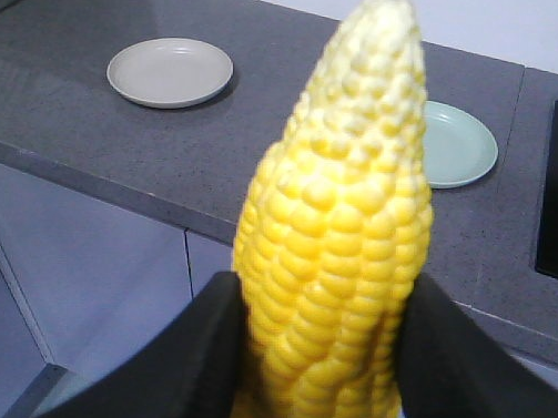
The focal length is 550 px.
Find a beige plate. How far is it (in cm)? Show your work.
Position in the image: (170, 72)
Edges: (107, 73), (232, 73)
Span in the image = 232 − 107 = 125 px
Real span ≈ 19.7 cm
Depth = focal length × real span / span in the image = 550 × 19.7 / 125 = 86.7 cm
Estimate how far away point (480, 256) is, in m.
0.669
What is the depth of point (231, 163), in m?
0.771
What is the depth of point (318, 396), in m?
0.107
